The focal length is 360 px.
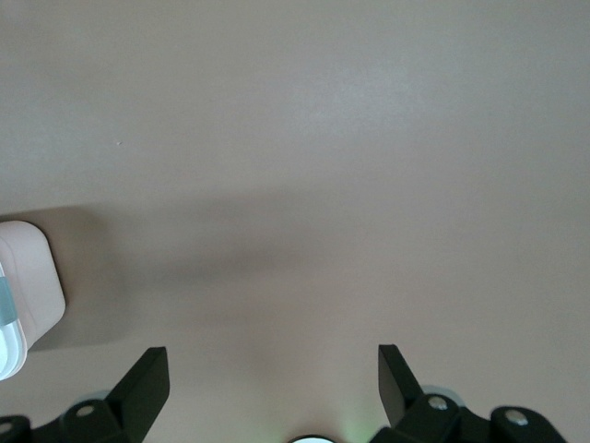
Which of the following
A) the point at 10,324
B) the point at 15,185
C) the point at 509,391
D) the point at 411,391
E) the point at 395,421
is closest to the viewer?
the point at 395,421

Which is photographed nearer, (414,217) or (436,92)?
(436,92)

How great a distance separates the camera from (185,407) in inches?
27.02

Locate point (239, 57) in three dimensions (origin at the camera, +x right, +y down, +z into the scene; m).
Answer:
(-0.088, -0.249, 0.536)

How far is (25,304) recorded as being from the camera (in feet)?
1.688

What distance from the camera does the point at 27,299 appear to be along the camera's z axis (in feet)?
1.708

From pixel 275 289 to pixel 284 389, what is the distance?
0.674 feet

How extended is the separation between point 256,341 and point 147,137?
0.398 m

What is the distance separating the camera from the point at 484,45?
522 millimetres

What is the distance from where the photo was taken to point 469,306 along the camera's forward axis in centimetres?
61.8

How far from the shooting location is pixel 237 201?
588 millimetres

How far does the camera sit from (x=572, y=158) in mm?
555

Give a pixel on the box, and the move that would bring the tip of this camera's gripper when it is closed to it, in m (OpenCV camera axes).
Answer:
(28, 277), offset (-0.394, 0.022, 0.368)

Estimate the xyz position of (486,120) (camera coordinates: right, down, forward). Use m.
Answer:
(0.291, -0.158, 0.546)

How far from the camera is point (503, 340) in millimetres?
631

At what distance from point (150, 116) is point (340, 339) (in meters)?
0.494

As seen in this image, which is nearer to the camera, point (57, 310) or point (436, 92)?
point (436, 92)

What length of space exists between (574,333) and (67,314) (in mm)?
910
